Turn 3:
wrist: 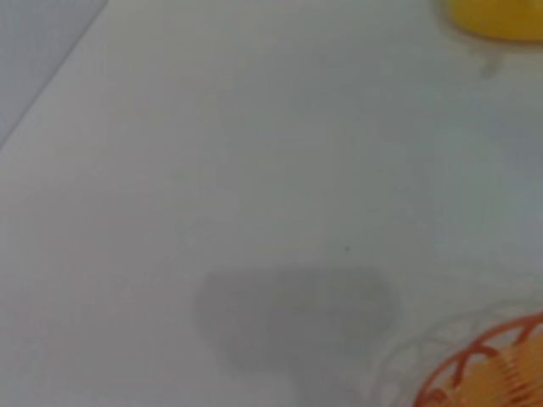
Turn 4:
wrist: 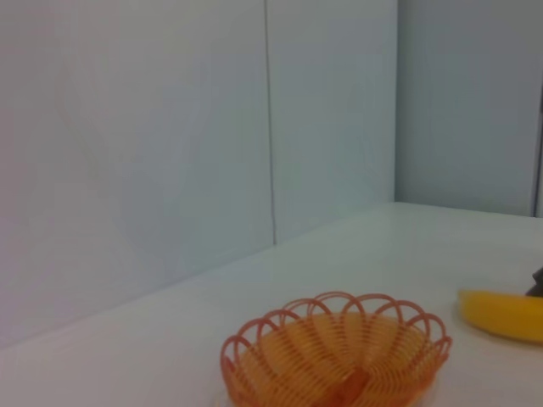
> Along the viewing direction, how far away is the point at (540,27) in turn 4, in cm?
79.1
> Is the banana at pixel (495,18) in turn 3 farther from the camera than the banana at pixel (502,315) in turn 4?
no
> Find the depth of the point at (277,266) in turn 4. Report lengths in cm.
65.3
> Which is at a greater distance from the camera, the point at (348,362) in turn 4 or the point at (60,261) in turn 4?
point at (60,261) in turn 4
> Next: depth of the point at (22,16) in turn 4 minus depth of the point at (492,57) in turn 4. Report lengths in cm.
-41.0
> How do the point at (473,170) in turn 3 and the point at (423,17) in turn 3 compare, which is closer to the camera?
point at (473,170) in turn 3
